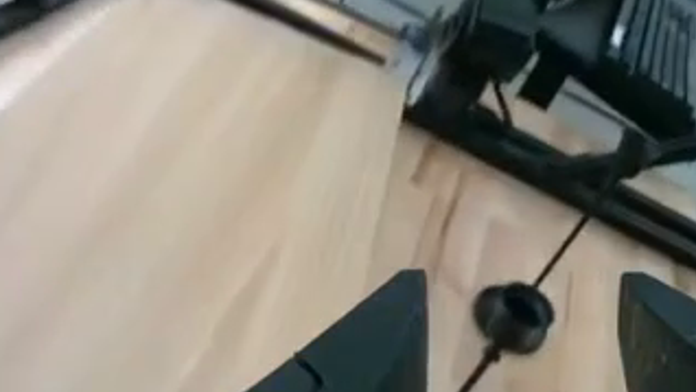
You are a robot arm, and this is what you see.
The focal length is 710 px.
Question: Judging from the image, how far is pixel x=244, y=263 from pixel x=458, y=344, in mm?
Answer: 214

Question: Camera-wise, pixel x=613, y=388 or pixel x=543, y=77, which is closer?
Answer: pixel x=613, y=388

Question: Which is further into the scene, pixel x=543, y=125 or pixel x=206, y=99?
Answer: pixel x=543, y=125

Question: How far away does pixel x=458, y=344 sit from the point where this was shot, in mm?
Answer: 548

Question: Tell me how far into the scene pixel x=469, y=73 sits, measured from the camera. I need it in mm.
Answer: 687

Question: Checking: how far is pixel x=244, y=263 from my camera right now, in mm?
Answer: 408

